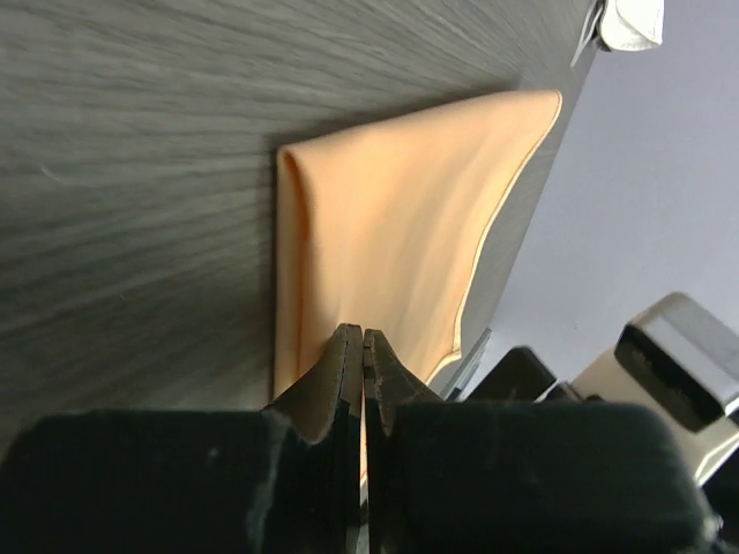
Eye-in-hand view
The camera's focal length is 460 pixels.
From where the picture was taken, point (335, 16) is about 0.104 metres away.
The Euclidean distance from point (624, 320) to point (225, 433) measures 0.818 metres.
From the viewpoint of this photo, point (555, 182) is 0.720 metres away.
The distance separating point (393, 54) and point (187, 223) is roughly 0.083 metres.
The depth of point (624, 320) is 0.731 metres.
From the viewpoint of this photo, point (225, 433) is 0.033 metres away.
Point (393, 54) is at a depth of 0.134 metres.
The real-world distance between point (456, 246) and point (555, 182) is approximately 0.526 metres.
